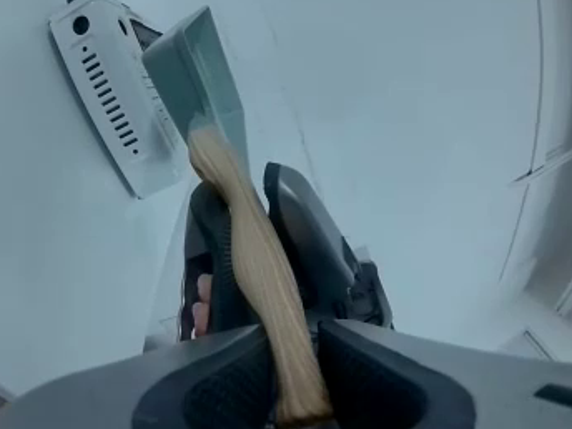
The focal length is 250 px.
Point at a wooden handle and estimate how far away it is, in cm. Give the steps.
Pixel: (260, 260)
Endpoints: (238, 282), (288, 265)
Apparent size = √((288 - 238)² + (282 - 265)²) = 53 px
True size ≈ 2.3 cm
Distance from the camera = focal length · true size / apparent size = 250 · 2.3 / 53 = 10.8 cm
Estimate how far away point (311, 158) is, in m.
0.71
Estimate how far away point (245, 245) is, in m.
0.11
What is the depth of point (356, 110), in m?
0.67
